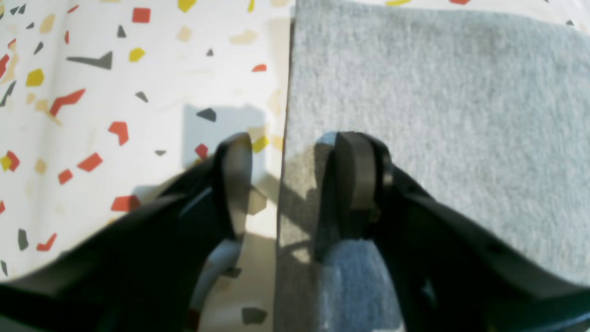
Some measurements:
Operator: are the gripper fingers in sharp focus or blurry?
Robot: blurry
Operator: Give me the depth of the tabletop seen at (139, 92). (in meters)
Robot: 0.131
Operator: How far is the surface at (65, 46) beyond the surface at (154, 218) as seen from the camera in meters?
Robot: 0.076
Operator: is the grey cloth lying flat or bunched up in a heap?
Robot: It's lying mostly flat with a fairly straight edge.
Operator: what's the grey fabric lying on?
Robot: a white surface with colored speckles
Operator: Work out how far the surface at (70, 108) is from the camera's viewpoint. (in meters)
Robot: 0.131
